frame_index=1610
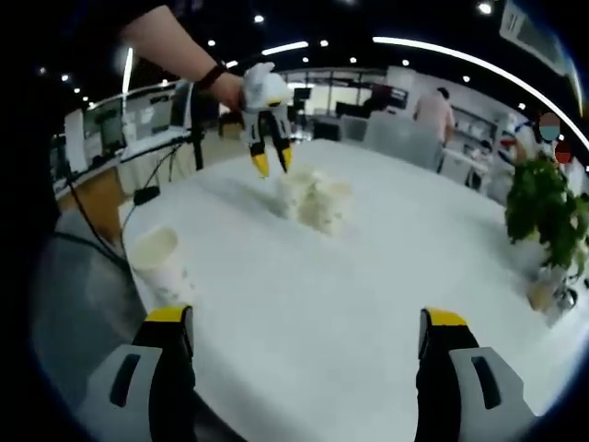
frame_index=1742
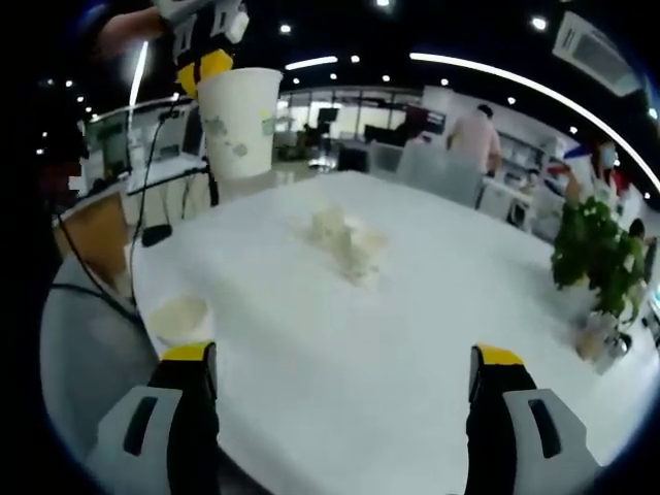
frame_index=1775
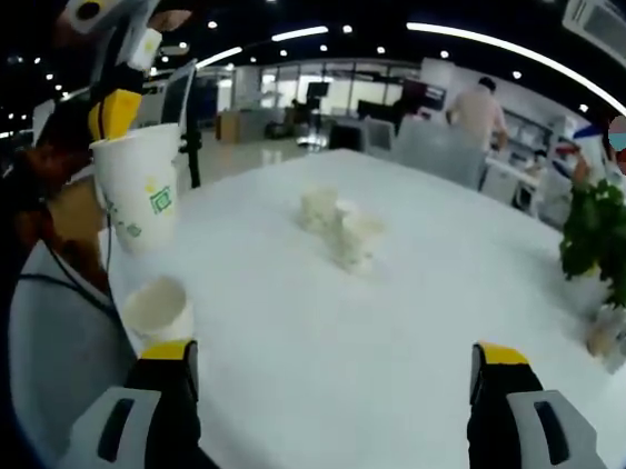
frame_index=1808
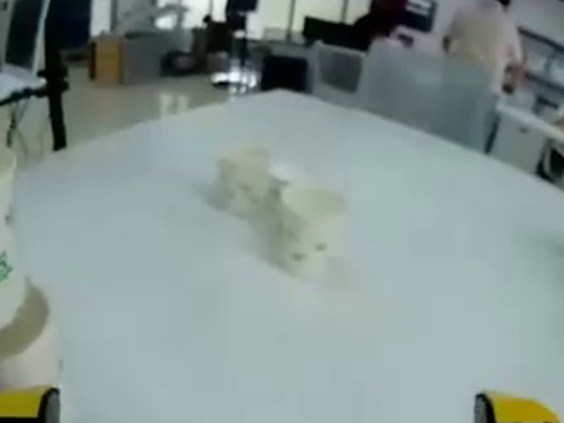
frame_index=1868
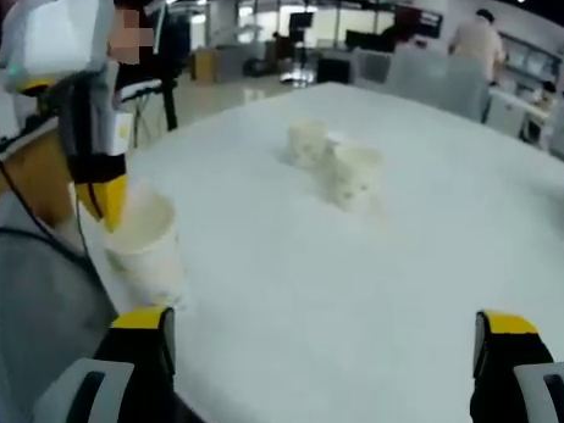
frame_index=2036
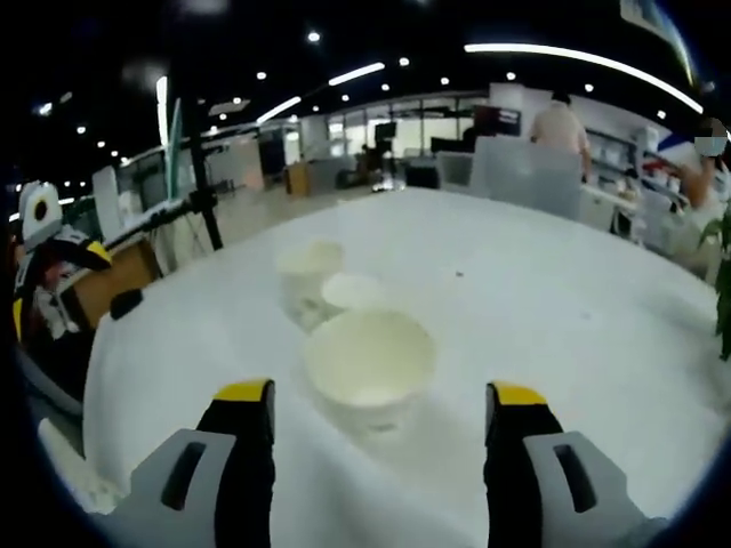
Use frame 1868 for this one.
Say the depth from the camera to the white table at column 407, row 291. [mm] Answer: 260
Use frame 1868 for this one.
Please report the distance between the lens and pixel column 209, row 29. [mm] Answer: 4557
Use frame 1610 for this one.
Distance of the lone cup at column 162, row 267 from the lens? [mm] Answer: 155
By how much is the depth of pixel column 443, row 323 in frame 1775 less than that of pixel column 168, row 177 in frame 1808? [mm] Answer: 269
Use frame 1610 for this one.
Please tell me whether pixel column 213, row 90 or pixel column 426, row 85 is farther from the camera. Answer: pixel column 426, row 85
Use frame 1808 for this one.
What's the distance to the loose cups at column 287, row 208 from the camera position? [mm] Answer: 355
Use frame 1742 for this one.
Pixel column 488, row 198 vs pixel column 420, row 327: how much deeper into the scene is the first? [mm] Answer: 1869
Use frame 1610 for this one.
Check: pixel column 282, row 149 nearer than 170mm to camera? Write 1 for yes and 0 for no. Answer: 0
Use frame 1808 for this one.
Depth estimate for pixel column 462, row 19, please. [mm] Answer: 1979
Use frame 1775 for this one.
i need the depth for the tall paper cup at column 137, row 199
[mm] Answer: 112
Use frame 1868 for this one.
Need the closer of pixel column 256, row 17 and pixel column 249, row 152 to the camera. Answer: pixel column 249, row 152
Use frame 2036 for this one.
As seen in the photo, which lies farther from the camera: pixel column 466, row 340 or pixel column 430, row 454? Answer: pixel column 466, row 340
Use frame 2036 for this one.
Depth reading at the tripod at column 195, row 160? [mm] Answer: 463
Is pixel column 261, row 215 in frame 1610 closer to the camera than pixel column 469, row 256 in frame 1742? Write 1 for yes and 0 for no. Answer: 1
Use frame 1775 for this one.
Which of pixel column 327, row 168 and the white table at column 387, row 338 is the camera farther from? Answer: pixel column 327, row 168
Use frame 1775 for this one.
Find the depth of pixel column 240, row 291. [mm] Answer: 329
